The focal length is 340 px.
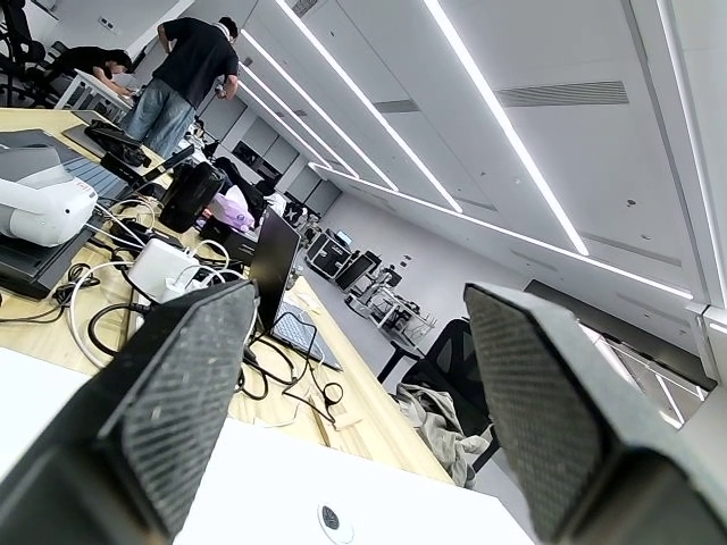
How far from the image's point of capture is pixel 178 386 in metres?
0.064

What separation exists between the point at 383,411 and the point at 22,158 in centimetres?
80.4

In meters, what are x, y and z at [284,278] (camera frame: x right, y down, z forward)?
(-0.167, -0.006, 0.744)

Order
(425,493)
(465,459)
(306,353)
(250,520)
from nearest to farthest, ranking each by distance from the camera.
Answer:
(250,520) → (425,493) → (306,353) → (465,459)

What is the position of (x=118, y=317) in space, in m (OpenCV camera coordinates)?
(-0.326, 0.049, 0.464)

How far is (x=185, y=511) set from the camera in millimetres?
67

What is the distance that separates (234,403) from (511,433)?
484mm

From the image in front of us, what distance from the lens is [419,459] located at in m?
0.762

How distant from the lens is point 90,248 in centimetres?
56.9

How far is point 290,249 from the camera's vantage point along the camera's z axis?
29.84 inches

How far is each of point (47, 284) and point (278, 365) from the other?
1.275ft

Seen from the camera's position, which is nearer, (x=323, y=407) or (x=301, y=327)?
(x=323, y=407)

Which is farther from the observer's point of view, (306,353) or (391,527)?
(306,353)

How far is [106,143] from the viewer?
1.159 meters

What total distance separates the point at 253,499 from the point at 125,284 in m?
0.391

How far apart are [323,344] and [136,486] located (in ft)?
3.061

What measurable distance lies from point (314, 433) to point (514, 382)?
55.0cm

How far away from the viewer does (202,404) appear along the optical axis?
0.072 m

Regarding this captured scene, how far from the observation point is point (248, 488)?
0.362m

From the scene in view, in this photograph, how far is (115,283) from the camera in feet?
1.738

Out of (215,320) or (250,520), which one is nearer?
(215,320)

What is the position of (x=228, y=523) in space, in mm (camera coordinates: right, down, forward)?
(-121, 222, 315)

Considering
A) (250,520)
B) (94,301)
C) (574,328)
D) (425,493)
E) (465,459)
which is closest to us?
(574,328)
